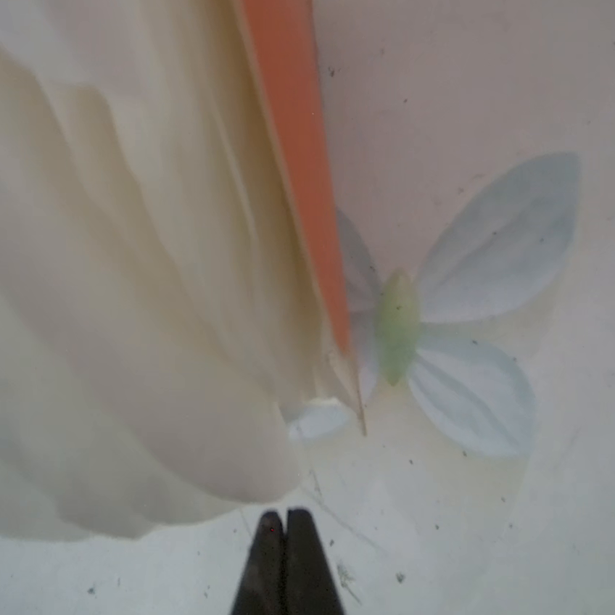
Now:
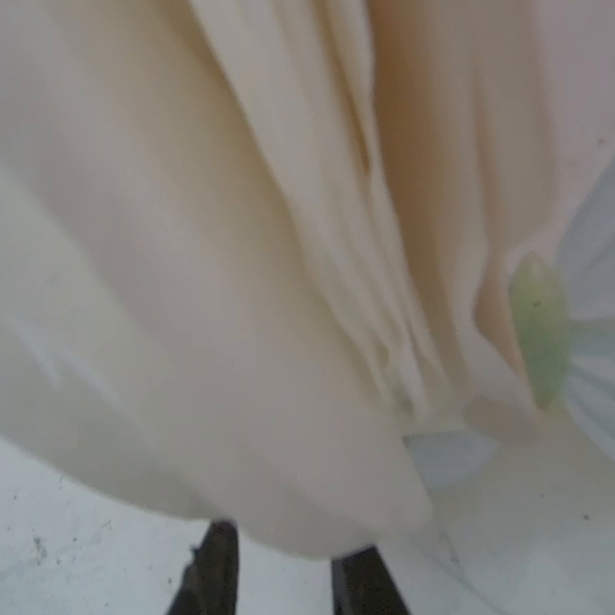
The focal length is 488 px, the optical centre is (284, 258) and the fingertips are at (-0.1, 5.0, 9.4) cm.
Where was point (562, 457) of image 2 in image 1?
[401, 420]
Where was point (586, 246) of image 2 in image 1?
[439, 269]
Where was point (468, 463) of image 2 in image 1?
[334, 421]
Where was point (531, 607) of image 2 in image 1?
[366, 521]
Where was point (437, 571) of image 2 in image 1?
[304, 496]
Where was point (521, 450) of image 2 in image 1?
[370, 414]
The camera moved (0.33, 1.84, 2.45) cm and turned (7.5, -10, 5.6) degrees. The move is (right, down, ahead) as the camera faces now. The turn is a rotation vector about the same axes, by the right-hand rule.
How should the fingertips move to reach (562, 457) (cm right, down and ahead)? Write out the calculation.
Same point in image 1: (401, 420)
Lens distortion: small, but non-square pixels can throw off triangulation
Depth by eye ~ 11.0 cm
Right of the camera ~ 6.3 cm
Down from the camera ~ 4.2 cm
Offset = (right, down, depth) - fingertips = (6.3, 4.2, 11.0) - (-0.1, 5.0, 9.4) = (6.4, -0.8, 1.6) cm
Would the fingertips close on that exact spot? no
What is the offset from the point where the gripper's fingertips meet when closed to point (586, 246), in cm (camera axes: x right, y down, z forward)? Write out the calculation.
Same point in image 1: (439, 269)
Lens distortion: small
Without the rotation = (439, 269) rotated by (-7.5, 10, -5.6) degrees = (545, 316)
Parallax in y = 316 - 246 = 70 px
Pixels from centre = 316 - 258 = 58 px
Depth = (focal length * move down - pixels from centre * move ahead) / parallax = (488 * 1.84 - 58 * 2.45) / 70 = (897.92 - 142.1) / 70 = 755.82 / 70 = 10.8 cm
Right of the camera = (x - centre x) * depth / focal length = (586 - 284) * 10.8 / 488 = 6.7 cm
Down from the camera = (y - centre y) * depth / focal length = (246 - 258) * 10.8 / 488 = -0.3 cm
Offset = (right, down, depth) - fingertips = (6.7, -0.3, 10.8) - (-0.1, 5.0, 9.4) = (6.8, -5.3, 1.4) cm
Would the fingertips close on that exact spot? no
